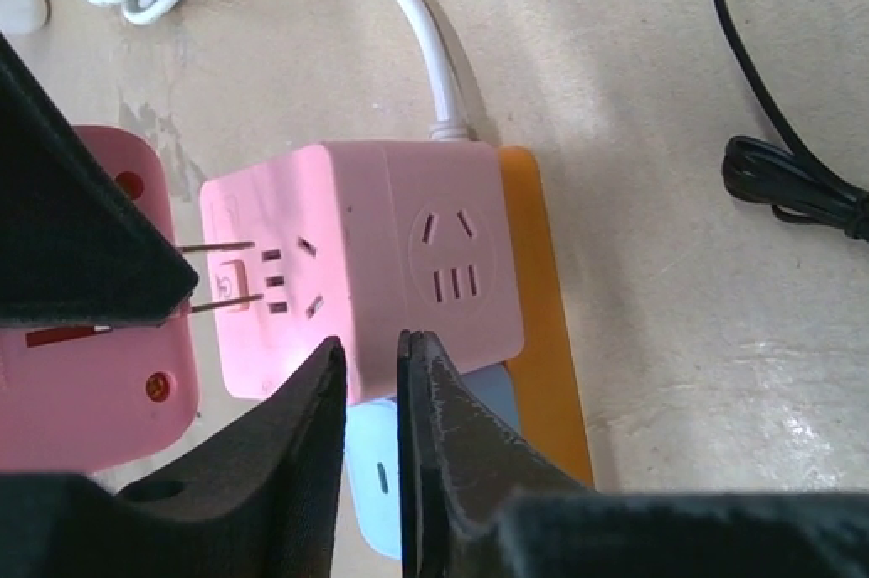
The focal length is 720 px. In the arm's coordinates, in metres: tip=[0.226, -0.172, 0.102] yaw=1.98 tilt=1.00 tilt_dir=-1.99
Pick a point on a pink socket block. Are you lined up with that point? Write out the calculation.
Pink socket block: at (372, 219)
Where the gripper would land, going straight down: (618, 278)
Gap right in the picture ≈ -0.015 m
Gap up in the picture ≈ 0.024 m
Picture right, in the arm's axes = (cos(yaw), sin(yaw)) = (cos(1.98), sin(1.98)) = (-0.398, 0.917)
Picture up, in the arm's axes = (-sin(yaw), cos(yaw)) = (-0.917, -0.398)
Move = gap right · picture right + gap up · picture up = -0.015 · (-0.398, 0.917) + 0.024 · (-0.917, -0.398) = (-0.016, -0.023) m
Goal = tip + move = (0.226, -0.172) + (-0.016, -0.023) = (0.210, -0.195) m
Length of the move = √((-0.016)² + (-0.023)²) = 0.028 m
Lined up (within 0.02 m)? 0.028 ≥ 0.02, so no
